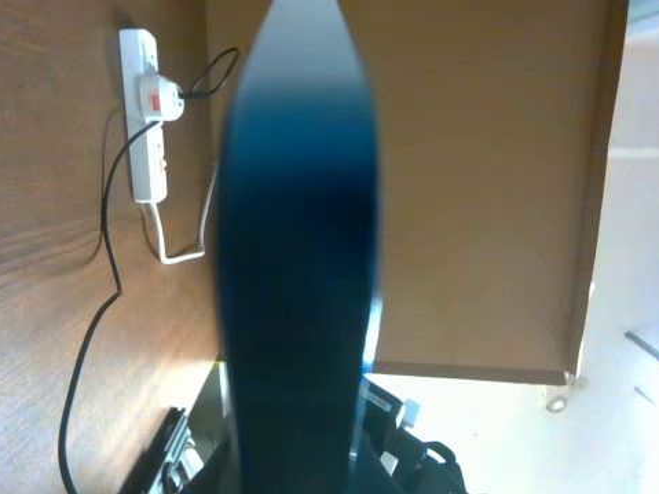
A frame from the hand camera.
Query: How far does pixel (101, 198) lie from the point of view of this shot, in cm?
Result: Around 46.8 centimetres.
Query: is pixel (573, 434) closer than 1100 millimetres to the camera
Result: No.
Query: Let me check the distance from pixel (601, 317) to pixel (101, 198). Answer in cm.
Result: Around 260.2 centimetres.
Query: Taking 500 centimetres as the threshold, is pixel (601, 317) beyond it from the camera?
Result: No.
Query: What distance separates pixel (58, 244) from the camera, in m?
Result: Around 0.392 metres.
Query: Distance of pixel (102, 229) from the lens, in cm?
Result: Around 47.2 centimetres.
